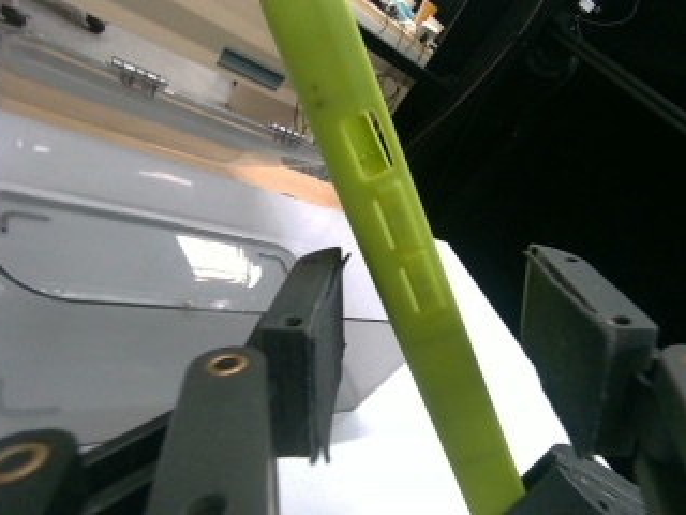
Q: Can you tell how far the point at pixel (129, 245) is from the camera in meters? Round it. Digits only.
A: 0.32
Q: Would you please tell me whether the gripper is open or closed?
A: The gripper is open.
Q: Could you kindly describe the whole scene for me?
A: A long yellow-green plastic piece with slots and raised or recessed shapes runs through the middle of the view, with dark gripper jaws on either side. To the left is a shiny grey surface with a rounded panel outline and a bright reflection, and a white surface lies below. The background has light brown furniture and some cables at the top, while the right side is mostly black.
Q: What's the range from the camera to the spot at (185, 144) in meters? Round it. Digits only.
A: 0.32
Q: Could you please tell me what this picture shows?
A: It shows a long yellow-green plastic object with slots in it, seen up close between the dark jaws of a gripper.
Q: Which is closest to the camera between the spot at (504, 269) and the spot at (206, 82)?
A: spot at (504, 269)
